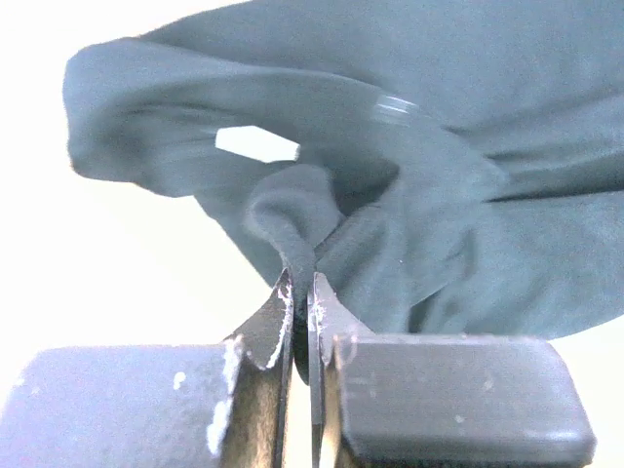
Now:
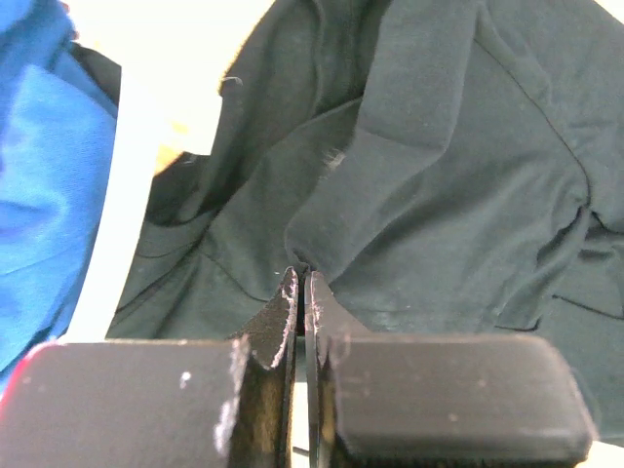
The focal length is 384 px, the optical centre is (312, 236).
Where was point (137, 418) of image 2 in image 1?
on the gripper
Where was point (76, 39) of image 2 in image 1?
out of view
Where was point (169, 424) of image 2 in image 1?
on the gripper
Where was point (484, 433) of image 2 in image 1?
on the gripper
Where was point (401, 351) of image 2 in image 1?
on the gripper
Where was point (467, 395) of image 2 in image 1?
on the gripper
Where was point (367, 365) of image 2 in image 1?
on the gripper
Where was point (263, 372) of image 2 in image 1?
on the gripper
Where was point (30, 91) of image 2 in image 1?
out of view
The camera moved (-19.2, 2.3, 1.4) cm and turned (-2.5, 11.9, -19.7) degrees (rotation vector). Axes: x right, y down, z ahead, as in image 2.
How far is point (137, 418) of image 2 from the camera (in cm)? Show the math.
In image 1: it moves with the camera, so can't triangulate
Depth ≈ 3.0 cm
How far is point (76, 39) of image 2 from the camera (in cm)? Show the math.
In image 1: out of view, so can't triangulate
Depth ≈ 19.1 cm
